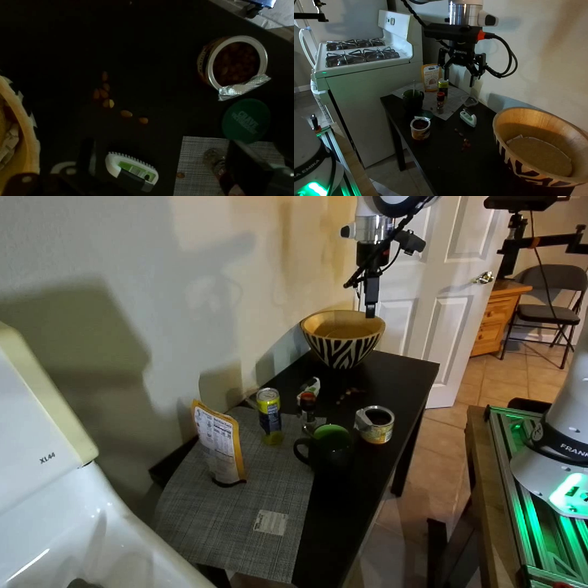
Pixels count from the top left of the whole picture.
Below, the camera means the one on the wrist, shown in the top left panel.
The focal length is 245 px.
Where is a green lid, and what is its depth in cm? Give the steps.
Pixel: (246, 120)
Endpoints: (223, 114), (269, 126)
Size in the image = sqrt((269 - 223)^2 + (126 - 114)^2) = 48 px
Physical size ≈ 8.5 cm
Depth = focal length * physical size / size in the image = 245 * 8.5 / 48 = 43.4 cm
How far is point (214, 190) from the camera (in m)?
0.494
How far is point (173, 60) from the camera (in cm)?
42.1
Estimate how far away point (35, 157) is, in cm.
31.8
